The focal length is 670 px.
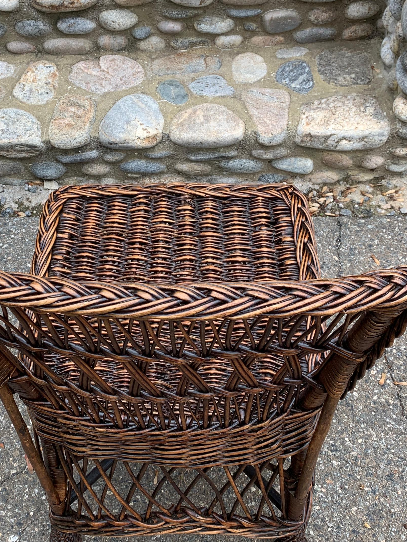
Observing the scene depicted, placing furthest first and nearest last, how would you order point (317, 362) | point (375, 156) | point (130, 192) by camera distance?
point (375, 156)
point (130, 192)
point (317, 362)

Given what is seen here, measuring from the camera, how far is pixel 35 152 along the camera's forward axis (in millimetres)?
2424

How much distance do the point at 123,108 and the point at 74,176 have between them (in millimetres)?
316

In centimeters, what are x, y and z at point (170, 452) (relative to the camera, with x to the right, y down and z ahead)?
(-6, 33, 127)

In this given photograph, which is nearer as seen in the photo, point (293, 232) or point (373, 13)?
point (293, 232)

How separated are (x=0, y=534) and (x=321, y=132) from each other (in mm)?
1642

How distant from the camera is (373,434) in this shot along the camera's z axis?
187 cm

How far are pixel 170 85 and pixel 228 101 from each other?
24cm

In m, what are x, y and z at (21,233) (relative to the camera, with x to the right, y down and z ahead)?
(-0.66, -0.14, 2.39)

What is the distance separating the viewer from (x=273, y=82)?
8.48 ft

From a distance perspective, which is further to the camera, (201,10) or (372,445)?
(201,10)

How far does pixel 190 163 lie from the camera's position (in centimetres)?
249

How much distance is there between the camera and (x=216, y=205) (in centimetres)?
172

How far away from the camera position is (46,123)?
2.44 meters

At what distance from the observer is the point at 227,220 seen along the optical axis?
65.6 inches

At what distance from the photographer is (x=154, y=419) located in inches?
47.7

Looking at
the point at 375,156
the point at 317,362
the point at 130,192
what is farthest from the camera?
the point at 375,156

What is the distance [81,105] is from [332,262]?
1095mm

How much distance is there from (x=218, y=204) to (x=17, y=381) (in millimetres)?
771

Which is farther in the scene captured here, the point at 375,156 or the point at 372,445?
the point at 375,156

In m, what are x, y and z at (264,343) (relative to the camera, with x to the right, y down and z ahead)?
(0.09, 0.10, 0.99)

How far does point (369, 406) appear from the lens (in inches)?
76.0

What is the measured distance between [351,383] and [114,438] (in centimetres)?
44
